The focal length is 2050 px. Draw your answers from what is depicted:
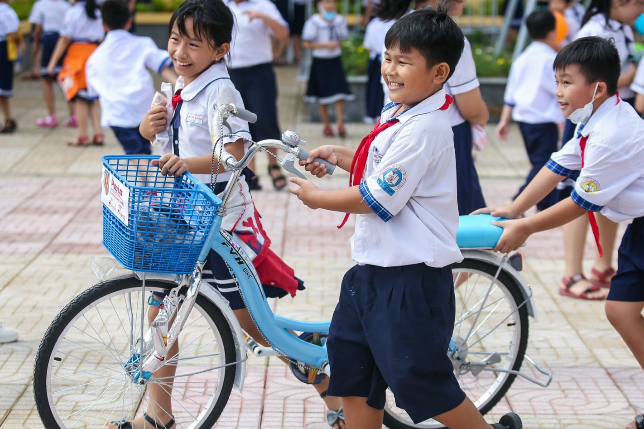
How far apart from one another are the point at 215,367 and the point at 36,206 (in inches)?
363

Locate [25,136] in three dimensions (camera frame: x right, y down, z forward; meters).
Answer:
(-3.28, -0.86, 22.67)

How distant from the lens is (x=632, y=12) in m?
12.2

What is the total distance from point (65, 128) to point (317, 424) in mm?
16049

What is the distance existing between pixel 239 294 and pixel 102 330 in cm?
292

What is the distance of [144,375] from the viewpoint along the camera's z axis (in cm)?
712

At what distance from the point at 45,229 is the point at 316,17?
863 centimetres

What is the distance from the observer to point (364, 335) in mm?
6667

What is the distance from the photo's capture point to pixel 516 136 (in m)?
23.9

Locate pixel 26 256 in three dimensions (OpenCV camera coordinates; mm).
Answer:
(-1909, 272, 13253)

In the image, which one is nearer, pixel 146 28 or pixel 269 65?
pixel 269 65

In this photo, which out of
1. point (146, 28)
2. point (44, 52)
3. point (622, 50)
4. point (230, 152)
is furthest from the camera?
point (146, 28)

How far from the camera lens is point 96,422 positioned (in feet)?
26.6

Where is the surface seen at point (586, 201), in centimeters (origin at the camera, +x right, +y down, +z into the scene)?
(94, -5, 727)

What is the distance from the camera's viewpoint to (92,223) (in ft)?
49.6

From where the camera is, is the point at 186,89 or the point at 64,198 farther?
the point at 64,198

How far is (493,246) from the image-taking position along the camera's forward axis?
762 cm

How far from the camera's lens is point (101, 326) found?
34.3 feet

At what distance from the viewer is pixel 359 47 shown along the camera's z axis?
1080 inches

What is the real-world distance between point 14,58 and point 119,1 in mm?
7143

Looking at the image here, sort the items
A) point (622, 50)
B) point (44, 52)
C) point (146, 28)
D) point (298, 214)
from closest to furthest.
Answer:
point (622, 50) → point (298, 214) → point (44, 52) → point (146, 28)

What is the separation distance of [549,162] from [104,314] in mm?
3717

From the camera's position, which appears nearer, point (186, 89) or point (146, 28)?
point (186, 89)
